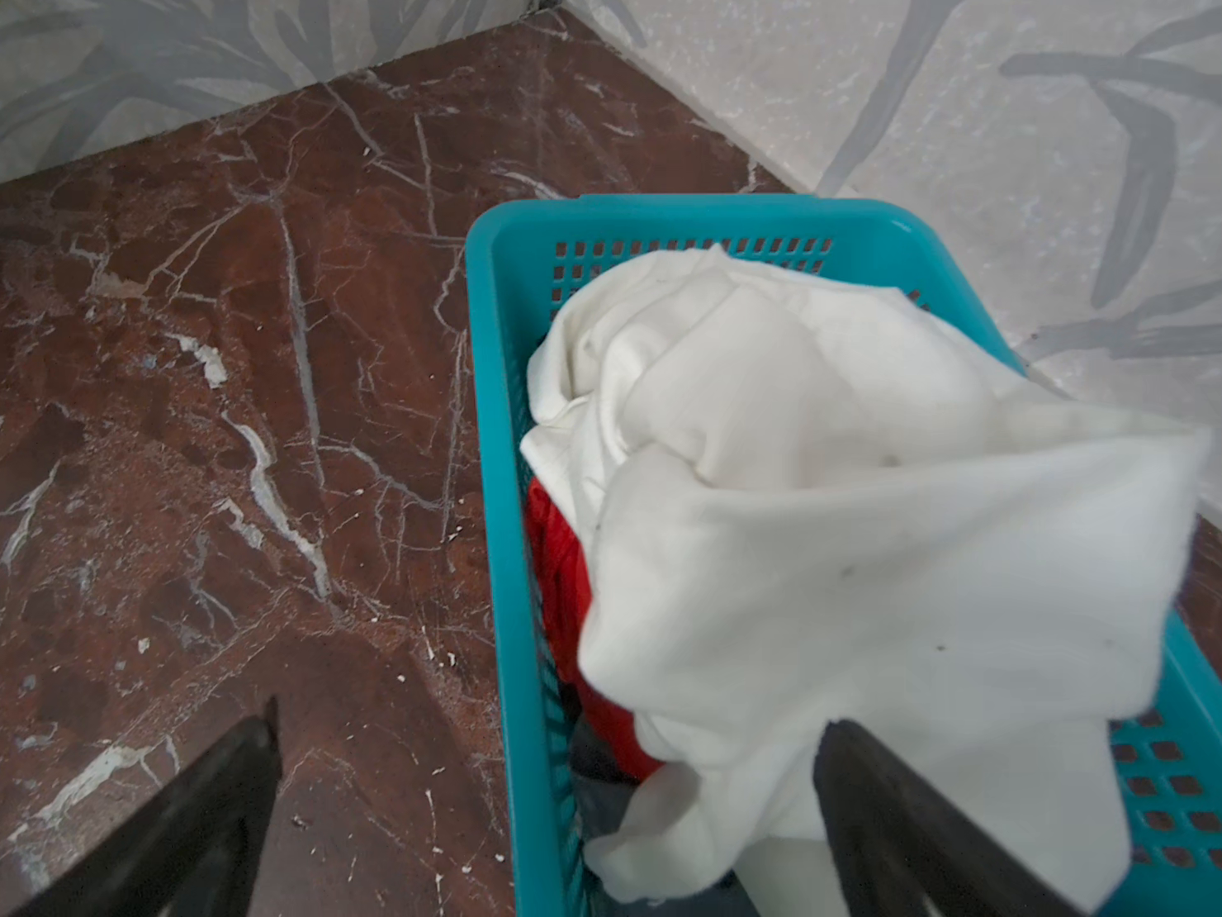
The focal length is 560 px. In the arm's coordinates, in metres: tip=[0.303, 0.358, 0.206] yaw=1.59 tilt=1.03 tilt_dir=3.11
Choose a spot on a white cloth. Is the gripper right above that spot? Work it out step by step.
White cloth: at (888, 539)
Spot straight below the gripper: (508, 770)
Gap right in the picture ~ 0.075 m
Gap up in the picture ~ 0.036 m
Picture right, in the arm's axes = (cos(yaw), sin(yaw)) = (cos(1.59), sin(1.59)) = (-0.019, 1.000)
Picture up, in the arm's axes = (-sin(yaw), cos(yaw)) = (-1.000, -0.019)
Move = gap right * picture right + gap up * picture up = 0.075 * (-0.019, 1.000) + 0.036 * (-1.000, -0.019) = (-0.037, 0.074) m
Goal = tip + move = (0.303, 0.358) + (-0.037, 0.074) = (0.266, 0.432) m
Distance to move = sqrt((-0.037)**2 + 0.074**2) = 0.083 m
Lined up (within 0.02 m)? 0.083 >= 0.02, so no
